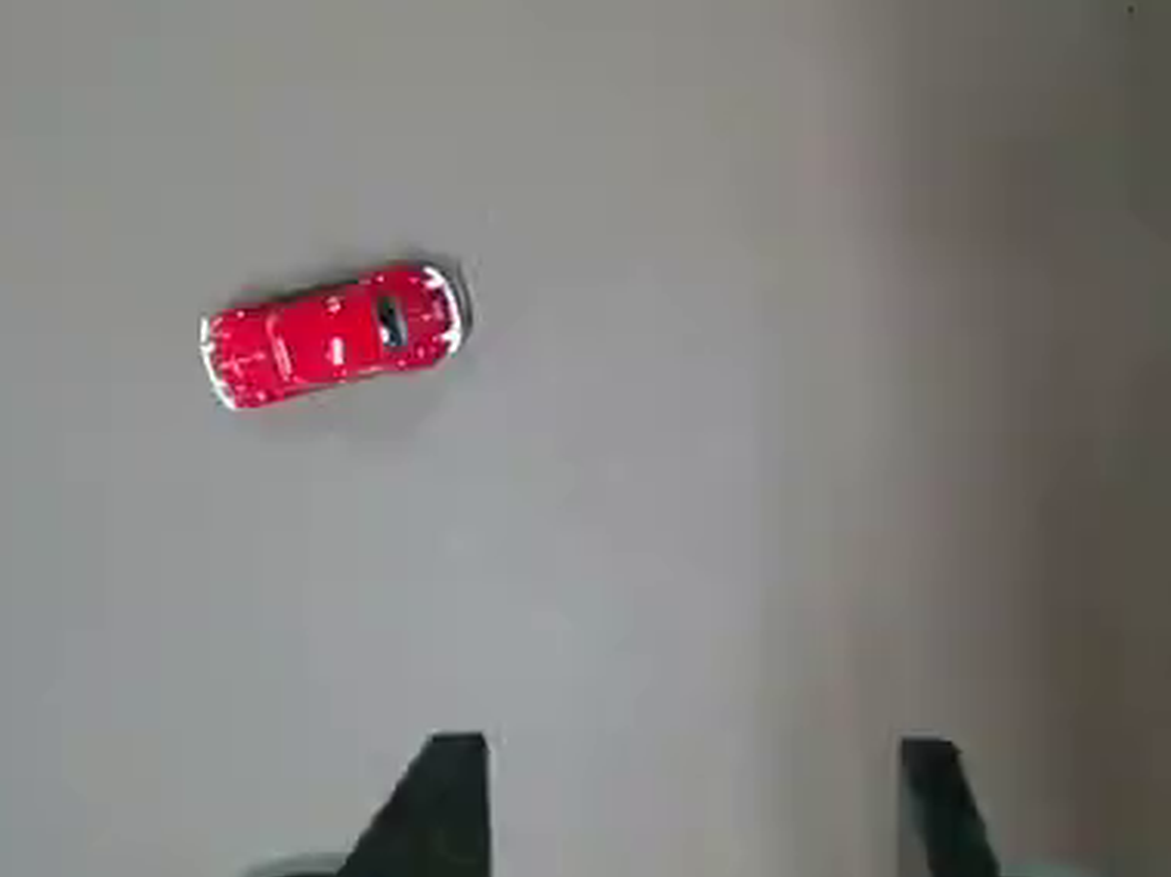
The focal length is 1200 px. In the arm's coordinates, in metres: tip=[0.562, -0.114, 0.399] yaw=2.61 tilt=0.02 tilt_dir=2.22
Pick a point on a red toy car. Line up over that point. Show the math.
Red toy car: at (282, 350)
Spot straight below the gripper: (741, 394)
Error right in the image ≈ -0.200 m
Error up in the image ≈ 0.025 m
Image right, in the arm's axes = (cos(yaw), sin(yaw)) = (cos(2.61), sin(2.61)) = (-0.862, 0.507)
Image up, in the arm's axes = (-sin(yaw), cos(yaw)) = (-0.507, -0.862)
Move = error right × image right + error up × image up = -0.200 × (-0.862, 0.507) + 0.025 × (-0.507, -0.862) = (0.160, -0.123) m
Target = tip + move = (0.562, -0.114) + (0.160, -0.123) = (0.722, -0.237) m
Distance to move = √(0.160² + (-0.123)²) = 0.202 m
Lined up already (within 0.02 m)? 0.202 ≥ 0.02, so no
